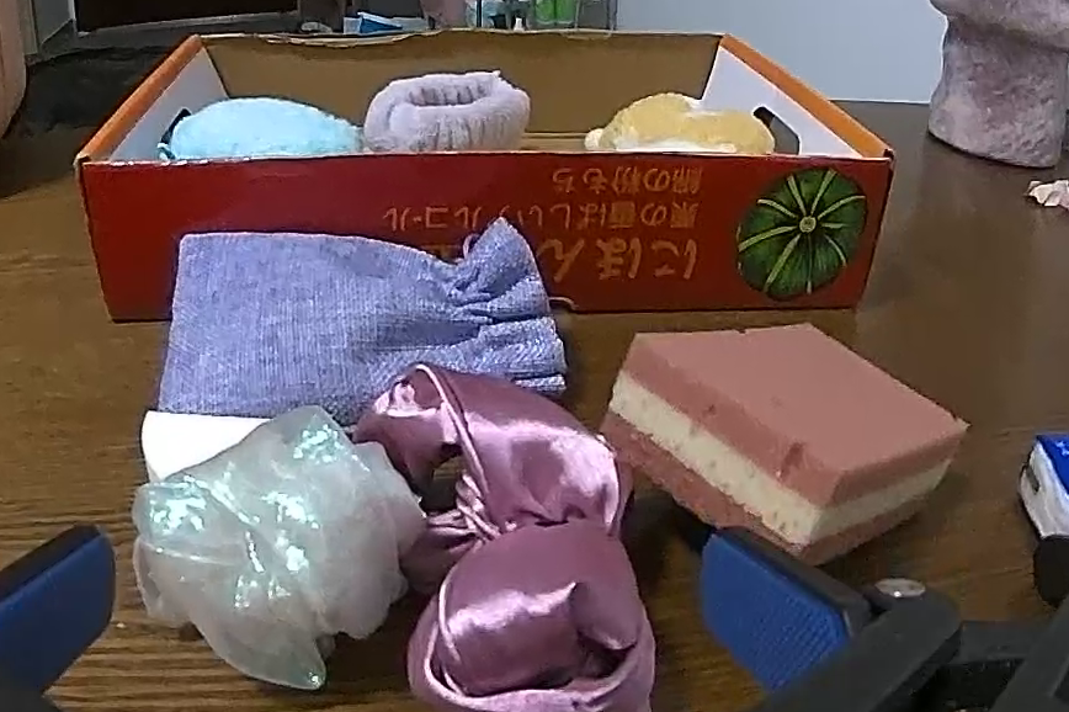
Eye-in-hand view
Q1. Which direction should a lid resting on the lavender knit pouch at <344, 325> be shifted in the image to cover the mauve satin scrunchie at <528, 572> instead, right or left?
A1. right

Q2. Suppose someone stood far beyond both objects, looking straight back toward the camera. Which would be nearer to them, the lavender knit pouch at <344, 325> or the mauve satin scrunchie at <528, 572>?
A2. the lavender knit pouch

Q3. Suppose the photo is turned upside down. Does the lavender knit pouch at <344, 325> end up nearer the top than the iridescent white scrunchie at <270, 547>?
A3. no

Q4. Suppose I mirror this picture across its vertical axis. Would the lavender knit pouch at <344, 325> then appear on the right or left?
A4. right

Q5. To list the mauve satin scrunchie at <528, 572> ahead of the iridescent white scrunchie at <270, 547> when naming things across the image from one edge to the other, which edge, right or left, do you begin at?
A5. right

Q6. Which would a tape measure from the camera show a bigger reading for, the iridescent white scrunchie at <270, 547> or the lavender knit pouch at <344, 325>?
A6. the lavender knit pouch

